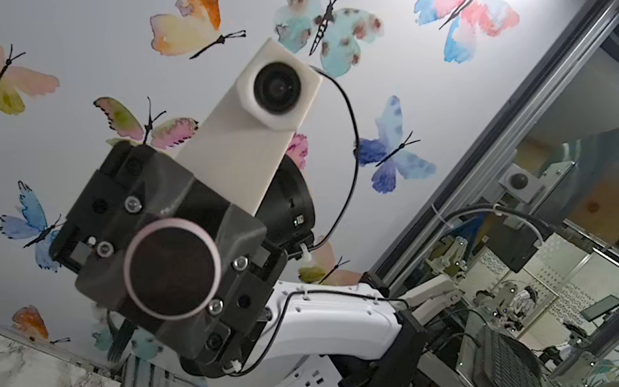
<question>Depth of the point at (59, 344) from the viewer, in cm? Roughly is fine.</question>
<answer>Around 72 centimeters.</answer>
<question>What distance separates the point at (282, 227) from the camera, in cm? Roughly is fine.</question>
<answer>Roughly 29 centimeters from the viewpoint.</answer>
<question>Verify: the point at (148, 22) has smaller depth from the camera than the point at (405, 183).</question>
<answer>yes</answer>
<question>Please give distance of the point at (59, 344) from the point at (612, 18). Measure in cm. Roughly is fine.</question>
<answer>About 97 centimeters, straight-line.</answer>
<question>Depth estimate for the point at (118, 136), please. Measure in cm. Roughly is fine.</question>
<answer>I'd say 63 centimeters.</answer>
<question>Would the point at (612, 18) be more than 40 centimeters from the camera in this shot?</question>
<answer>yes</answer>
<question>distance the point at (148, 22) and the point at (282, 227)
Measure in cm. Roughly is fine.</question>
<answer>Best guess: 42 centimeters.</answer>
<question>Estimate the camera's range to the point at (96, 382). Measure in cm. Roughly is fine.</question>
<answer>It's about 66 centimeters away.</answer>
